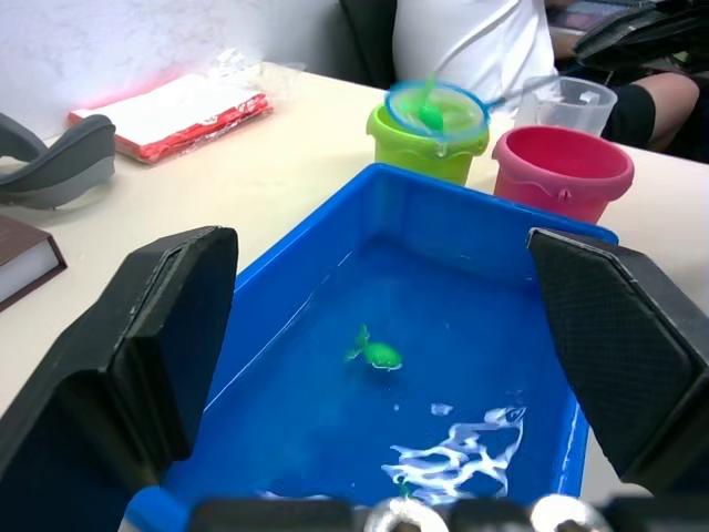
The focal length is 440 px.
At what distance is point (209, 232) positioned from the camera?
8.2cm

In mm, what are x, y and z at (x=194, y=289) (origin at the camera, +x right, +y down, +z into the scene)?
(-25, 4, 69)

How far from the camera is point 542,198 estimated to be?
0.34 metres

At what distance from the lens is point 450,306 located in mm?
334

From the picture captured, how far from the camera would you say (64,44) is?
0.56 m

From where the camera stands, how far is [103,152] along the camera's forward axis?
427 millimetres

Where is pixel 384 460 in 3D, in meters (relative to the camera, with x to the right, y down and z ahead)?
(0.018, 0.107, 0.235)

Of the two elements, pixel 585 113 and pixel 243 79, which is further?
pixel 243 79

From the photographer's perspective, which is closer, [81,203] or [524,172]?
[524,172]

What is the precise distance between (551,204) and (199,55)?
623 mm

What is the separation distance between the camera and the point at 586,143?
1.302 feet

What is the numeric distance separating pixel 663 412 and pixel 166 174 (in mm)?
530

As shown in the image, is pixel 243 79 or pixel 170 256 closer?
pixel 170 256

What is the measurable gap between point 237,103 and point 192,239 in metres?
0.59

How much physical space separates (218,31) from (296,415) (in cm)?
69.3

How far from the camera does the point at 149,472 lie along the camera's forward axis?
0.215ft

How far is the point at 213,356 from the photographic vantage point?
0.08m
